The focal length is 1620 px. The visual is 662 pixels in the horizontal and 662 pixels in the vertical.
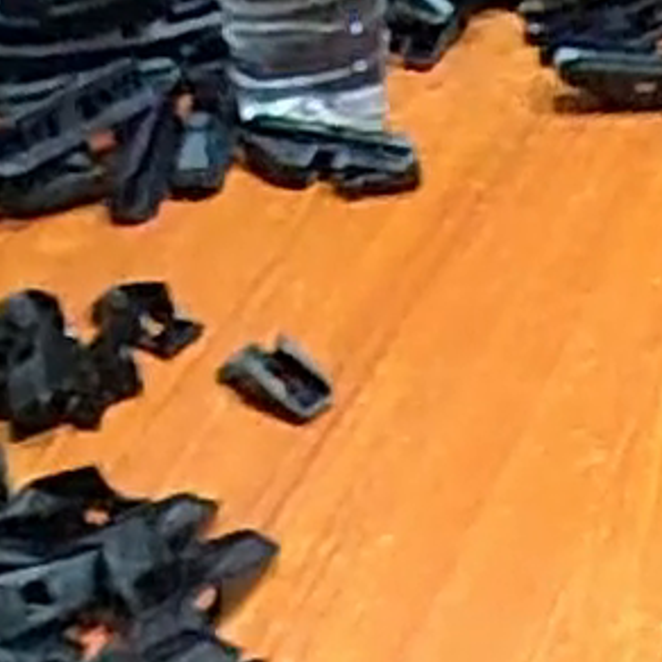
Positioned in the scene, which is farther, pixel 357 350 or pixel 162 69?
pixel 162 69

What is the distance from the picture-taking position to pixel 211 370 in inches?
21.79

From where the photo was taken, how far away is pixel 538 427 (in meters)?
0.513

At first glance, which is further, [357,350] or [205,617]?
[357,350]

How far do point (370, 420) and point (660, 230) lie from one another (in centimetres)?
14.2

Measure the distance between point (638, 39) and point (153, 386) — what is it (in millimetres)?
275

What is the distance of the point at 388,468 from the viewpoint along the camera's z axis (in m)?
0.510

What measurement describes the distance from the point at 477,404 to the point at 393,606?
8.1cm

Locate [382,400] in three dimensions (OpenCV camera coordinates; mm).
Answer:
(17, 22, 530)

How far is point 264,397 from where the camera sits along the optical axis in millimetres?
540

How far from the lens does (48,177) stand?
0.631 metres

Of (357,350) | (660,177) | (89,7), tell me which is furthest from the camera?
(89,7)

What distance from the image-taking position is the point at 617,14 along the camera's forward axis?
2.299 ft

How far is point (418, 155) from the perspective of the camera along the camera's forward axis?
24.56 inches

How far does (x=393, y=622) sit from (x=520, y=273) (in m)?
0.158

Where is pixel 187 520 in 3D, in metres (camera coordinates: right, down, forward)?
(-0.042, 0.056, 0.497)

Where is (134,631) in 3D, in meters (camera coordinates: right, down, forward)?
(-0.053, 0.082, 0.461)

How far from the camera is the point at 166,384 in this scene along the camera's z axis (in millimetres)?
551

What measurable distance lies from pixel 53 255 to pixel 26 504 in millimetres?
128

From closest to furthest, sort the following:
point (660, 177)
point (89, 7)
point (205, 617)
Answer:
point (205, 617) < point (660, 177) < point (89, 7)

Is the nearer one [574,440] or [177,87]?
[574,440]

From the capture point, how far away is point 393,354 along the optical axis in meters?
0.543

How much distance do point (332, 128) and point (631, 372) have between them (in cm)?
17.0
